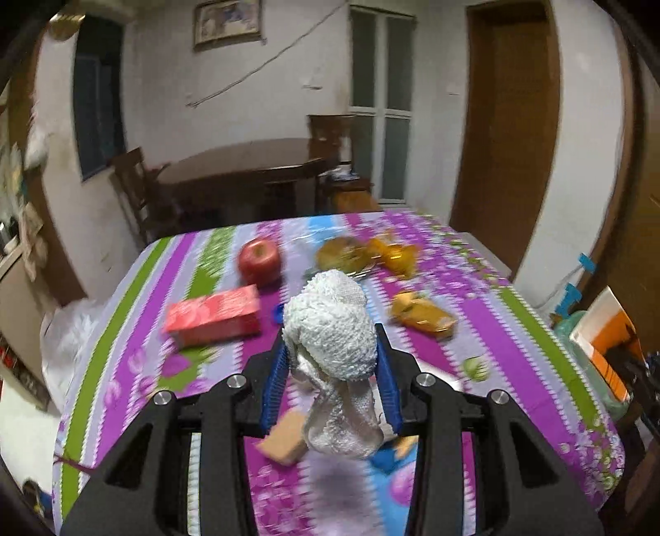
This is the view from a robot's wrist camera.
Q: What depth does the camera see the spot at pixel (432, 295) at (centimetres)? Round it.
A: I'd estimate 38 centimetres.
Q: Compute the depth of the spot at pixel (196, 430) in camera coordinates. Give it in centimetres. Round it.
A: I'd say 6 centimetres.
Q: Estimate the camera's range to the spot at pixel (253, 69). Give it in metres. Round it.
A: I'd estimate 1.53 metres.
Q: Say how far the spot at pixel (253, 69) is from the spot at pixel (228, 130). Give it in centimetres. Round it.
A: I'd say 59 centimetres.
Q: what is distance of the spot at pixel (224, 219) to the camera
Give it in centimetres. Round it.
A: 148 centimetres.
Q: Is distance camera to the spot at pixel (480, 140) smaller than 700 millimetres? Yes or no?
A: no
